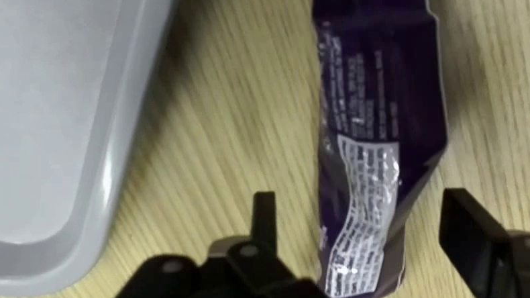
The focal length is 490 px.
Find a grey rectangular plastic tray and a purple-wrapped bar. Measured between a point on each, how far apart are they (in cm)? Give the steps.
Grey rectangular plastic tray: at (2, 22), depth: about 18.2 cm
Purple-wrapped bar: at (384, 136), depth: about 14.7 cm
Difference across the image: about 14.0 cm
Depth difference = 18.2 - 14.7 = 3.5 cm
Distance = sqrt(difference across the image^2 + depth difference^2) = sqrt(14.0^2 + 3.5^2) = 14.4 cm
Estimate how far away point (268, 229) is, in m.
0.139
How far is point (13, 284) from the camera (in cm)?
22.7
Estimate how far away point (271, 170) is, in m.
0.200
